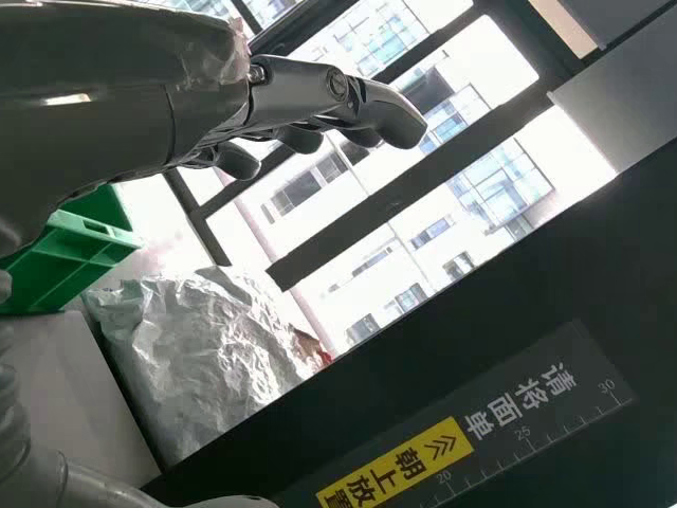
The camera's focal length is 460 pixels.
1. how about the surface at <622, 111>, is it farther than 4.3 m from the camera
(yes/no)
no
2. Distance from camera to the parcel at pixel <201, 355>: does it exceed 0.2 m? (yes/no)
yes
3. What depth does the camera see the surface at <303, 223> at? Give it in meters. Roughly is fine. Number only.
3.0
4. For this image, determine the depth of the surface at <638, 51>. Give it in meters. Roughly is fine. Number only.
2.5
5. How much distance separates the camera from the surface at <511, 201>? Give it in meters. Roughly is fine. Number only.
2.7
6. Estimate the distance that separates the surface at <303, 223> and the parcel at pixel <201, 355>. Give it in meters. Roughly is fine. Number only.
2.6
7. What is the depth value of the surface at <490, 237>? Give it in meters. Roughly is fine. Number only.
2.7
8. Find the distance between the surface at <622, 111> and the surface at <620, 147>. Give it in meters. Roughly is fine. Number only.
0.2
